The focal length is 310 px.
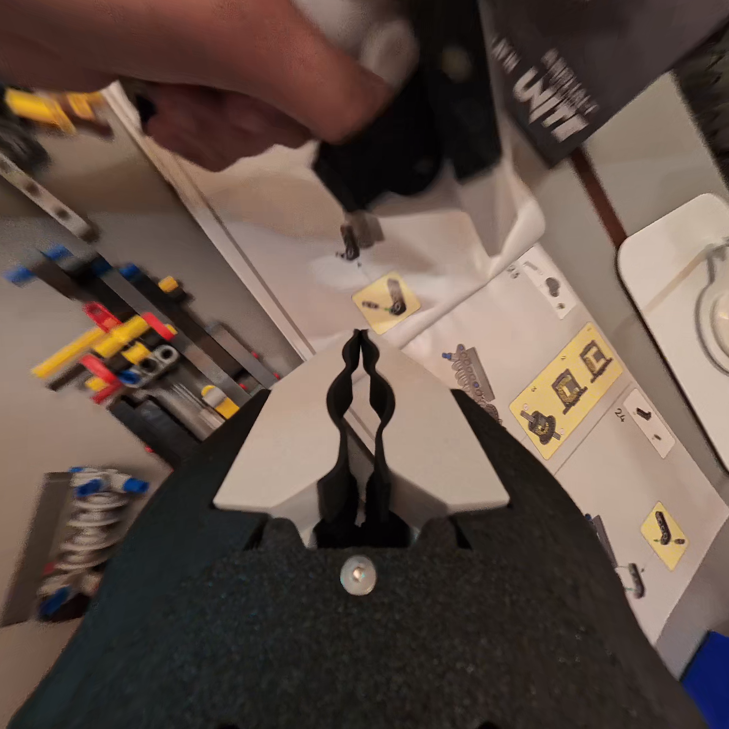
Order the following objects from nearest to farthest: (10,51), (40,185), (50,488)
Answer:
(10,51)
(50,488)
(40,185)

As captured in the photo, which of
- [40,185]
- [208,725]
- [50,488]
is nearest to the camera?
[208,725]

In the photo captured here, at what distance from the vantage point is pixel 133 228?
16.2 centimetres

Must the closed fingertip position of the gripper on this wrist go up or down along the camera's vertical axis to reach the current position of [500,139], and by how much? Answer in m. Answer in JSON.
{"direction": "up", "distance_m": 0.051}

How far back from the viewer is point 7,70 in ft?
0.293

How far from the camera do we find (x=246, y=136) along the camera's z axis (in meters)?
0.112

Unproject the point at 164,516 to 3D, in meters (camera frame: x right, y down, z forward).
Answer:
(-0.040, 0.031, 0.062)

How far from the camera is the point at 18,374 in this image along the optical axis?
0.142 meters

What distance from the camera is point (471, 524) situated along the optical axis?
60mm

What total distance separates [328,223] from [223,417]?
123 millimetres

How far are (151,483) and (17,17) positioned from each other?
0.162 meters

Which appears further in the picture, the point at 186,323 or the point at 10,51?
the point at 186,323

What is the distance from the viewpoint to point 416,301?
0.601ft

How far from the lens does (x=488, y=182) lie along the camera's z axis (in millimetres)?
102

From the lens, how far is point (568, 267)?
236 mm

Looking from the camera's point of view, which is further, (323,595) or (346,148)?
(346,148)

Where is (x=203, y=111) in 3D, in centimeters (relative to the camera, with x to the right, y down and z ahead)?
(-5.5, -8.7, 10.5)

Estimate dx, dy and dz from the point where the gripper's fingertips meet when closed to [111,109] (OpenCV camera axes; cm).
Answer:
(-13.6, -12.3, 1.3)

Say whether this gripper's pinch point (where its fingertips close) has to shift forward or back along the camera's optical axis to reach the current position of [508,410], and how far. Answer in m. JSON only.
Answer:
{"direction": "forward", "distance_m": 0.048}

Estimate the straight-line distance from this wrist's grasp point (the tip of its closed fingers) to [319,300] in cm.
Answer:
3.4

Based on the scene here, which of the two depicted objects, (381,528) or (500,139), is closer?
(500,139)

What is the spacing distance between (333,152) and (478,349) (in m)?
0.143

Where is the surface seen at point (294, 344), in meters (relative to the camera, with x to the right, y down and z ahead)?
(-0.038, -0.011, 0.167)

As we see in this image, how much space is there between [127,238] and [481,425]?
0.633ft

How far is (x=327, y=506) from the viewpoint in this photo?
7.3cm

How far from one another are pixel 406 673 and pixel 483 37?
0.379 feet

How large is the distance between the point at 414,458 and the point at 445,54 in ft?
0.304
